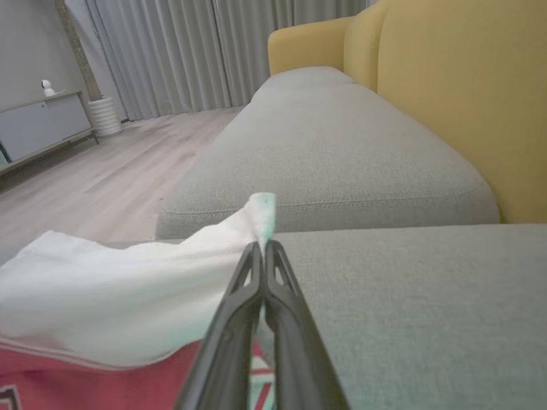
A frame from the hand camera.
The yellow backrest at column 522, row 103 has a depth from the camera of 39.9 cm.
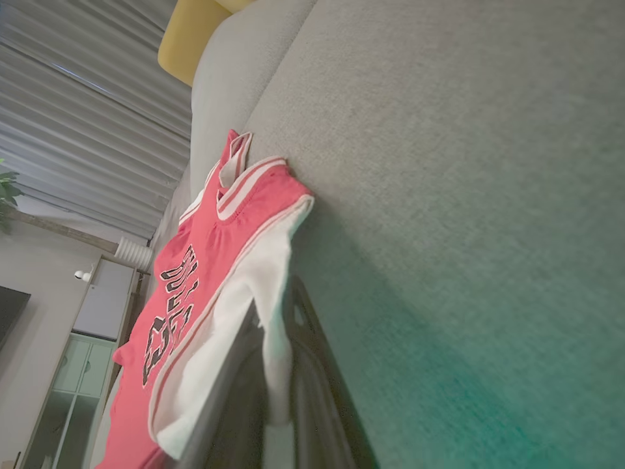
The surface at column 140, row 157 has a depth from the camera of 345.5 cm.
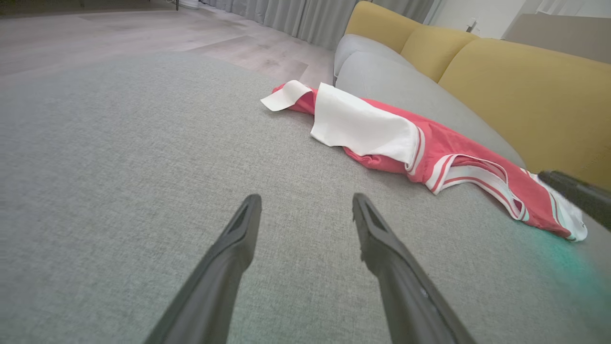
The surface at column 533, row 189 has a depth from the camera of 28.2 cm.
